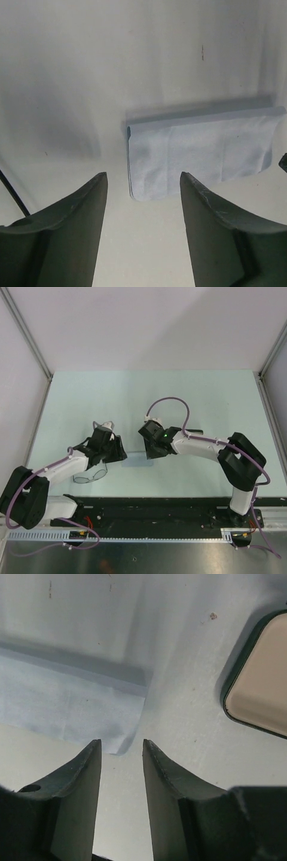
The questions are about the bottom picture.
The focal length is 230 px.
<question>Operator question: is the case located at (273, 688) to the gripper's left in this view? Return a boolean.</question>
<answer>False</answer>
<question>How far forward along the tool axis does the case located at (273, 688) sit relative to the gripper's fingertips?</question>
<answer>3.0 cm</answer>
